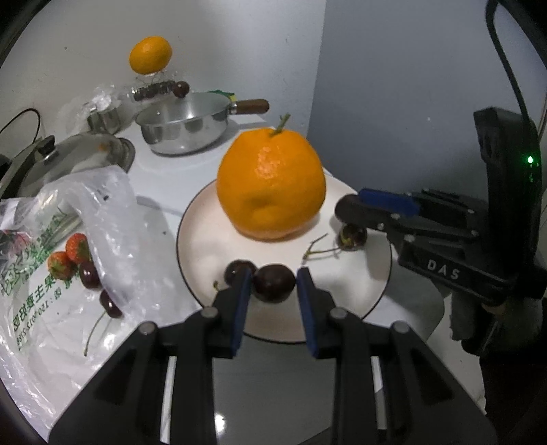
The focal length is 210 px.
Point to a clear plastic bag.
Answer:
(112, 212)

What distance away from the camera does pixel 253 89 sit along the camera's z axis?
0.574 meters

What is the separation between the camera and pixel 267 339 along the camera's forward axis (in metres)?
0.111

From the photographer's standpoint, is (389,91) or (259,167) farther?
(389,91)

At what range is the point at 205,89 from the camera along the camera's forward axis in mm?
505

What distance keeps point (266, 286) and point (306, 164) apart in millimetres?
89

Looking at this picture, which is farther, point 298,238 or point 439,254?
point 298,238

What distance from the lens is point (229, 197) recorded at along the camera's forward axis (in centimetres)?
15.3

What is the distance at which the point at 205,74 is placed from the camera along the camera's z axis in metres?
0.471

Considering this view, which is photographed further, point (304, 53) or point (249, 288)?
point (304, 53)

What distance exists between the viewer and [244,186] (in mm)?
143

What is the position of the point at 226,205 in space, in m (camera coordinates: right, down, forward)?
(-0.036, -0.012, 0.161)

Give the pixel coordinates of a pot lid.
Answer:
(64, 157)

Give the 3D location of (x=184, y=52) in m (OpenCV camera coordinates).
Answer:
(-0.237, -0.458, 0.393)

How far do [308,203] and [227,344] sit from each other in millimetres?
116

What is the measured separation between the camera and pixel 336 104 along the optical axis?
41.1 cm

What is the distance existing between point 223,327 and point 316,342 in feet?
0.116

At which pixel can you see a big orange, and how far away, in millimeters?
(269, 184), 140 millimeters

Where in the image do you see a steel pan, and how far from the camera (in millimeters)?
(185, 128), 258 millimeters

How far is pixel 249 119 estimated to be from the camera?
1.356ft

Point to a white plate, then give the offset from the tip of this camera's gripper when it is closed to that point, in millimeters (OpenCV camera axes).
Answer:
[205, 240], offset (-59, -18, 51)

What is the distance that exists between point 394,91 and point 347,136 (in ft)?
0.541

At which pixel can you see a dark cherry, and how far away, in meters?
(273, 285), 0.113 meters
